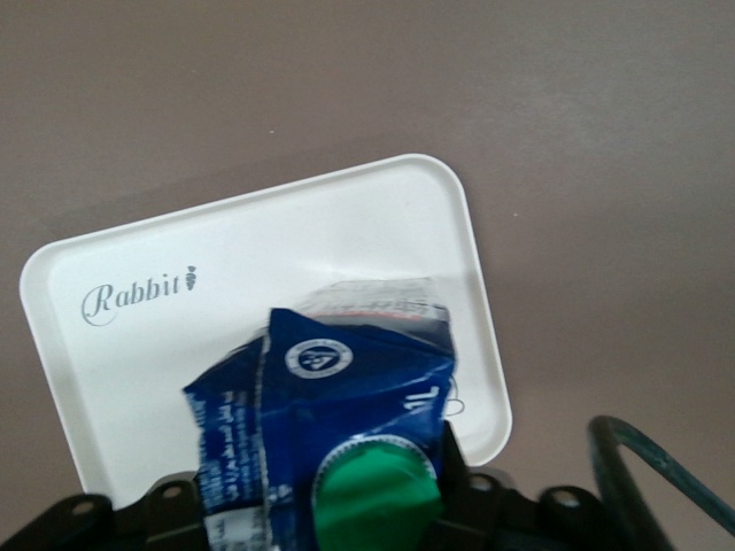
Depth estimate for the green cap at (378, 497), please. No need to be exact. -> 107 mm.
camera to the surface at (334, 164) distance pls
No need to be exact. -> The surface at (334, 164) sits about 299 mm away.
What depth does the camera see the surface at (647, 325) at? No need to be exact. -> It's about 309 mm away.
